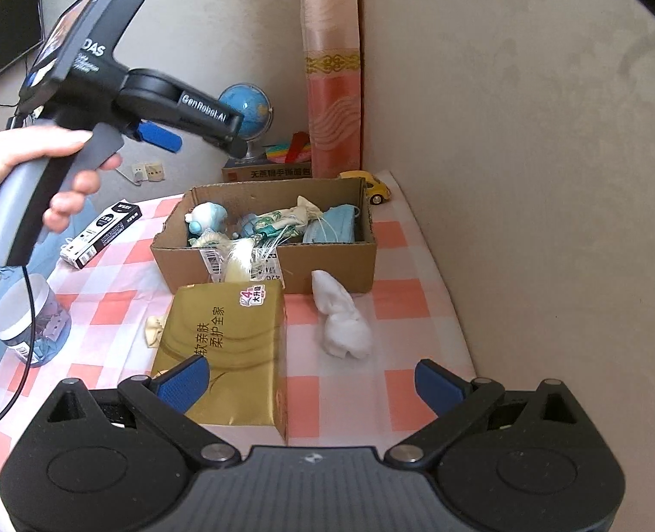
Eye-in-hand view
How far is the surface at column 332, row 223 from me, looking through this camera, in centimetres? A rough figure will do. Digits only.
36
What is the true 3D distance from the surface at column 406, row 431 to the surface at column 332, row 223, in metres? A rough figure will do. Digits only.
0.23
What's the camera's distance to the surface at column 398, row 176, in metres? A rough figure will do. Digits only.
0.53
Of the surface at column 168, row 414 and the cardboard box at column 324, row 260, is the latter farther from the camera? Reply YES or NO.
YES
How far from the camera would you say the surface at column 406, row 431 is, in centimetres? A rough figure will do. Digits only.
22
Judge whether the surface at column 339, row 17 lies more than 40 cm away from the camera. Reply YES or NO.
YES
